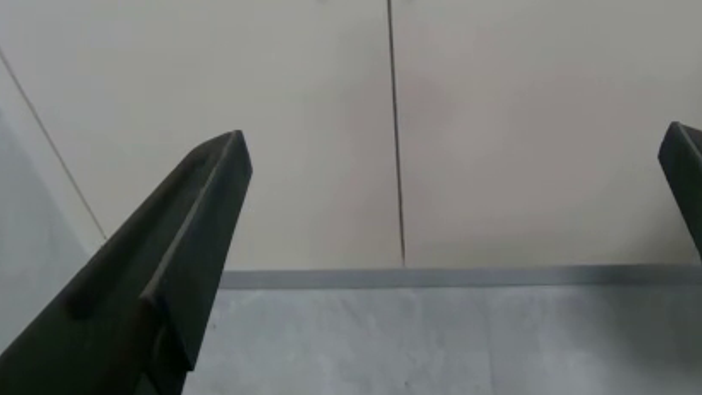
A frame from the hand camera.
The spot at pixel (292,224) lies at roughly 0.72 meters from the camera.
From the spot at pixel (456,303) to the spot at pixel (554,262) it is 0.17 meters.
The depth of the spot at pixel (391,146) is 0.62 meters.
